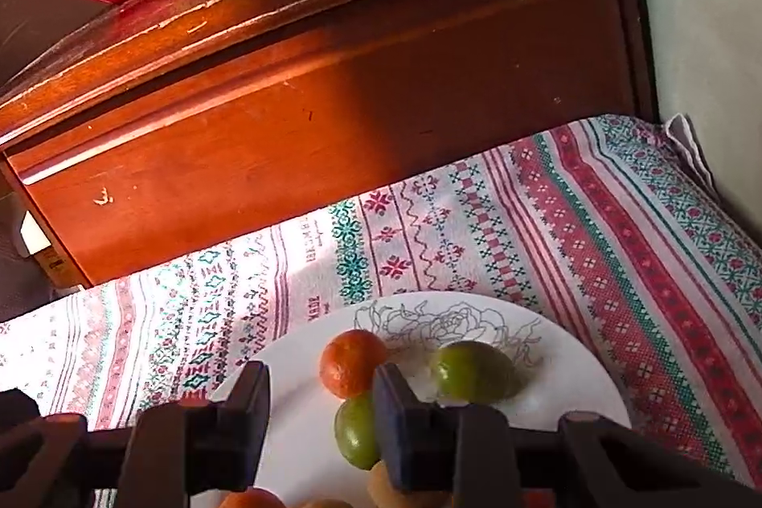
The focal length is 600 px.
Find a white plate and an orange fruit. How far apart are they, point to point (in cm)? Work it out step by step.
White plate: pixel (303, 466), depth ≈ 25.5 cm
Orange fruit: pixel (347, 361), depth ≈ 26.6 cm
Offset across the image ≈ 5.1 cm
Depth offset = 26.6 − 25.5 = 1.1 cm
Total distance = √(offset across the image² + depth offset²) = √(5.1² + 1.1²) = 5.2 cm
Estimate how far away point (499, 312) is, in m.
0.271
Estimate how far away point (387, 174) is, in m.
0.393
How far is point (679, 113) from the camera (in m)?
0.328
